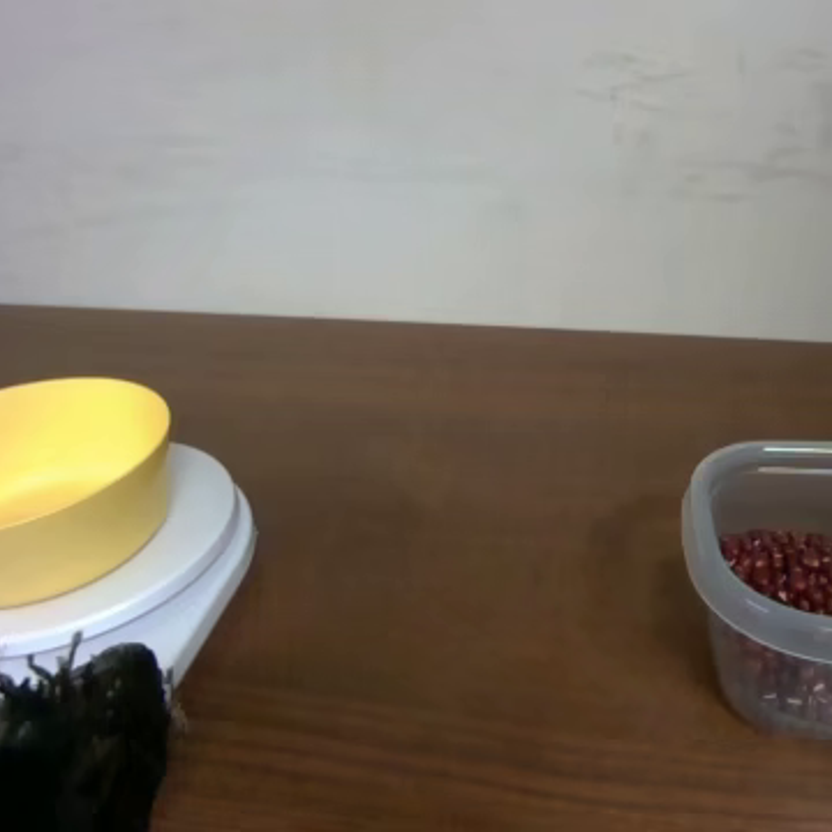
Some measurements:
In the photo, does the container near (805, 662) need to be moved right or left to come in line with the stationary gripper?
Left.
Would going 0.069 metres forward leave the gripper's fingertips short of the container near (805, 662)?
Yes.
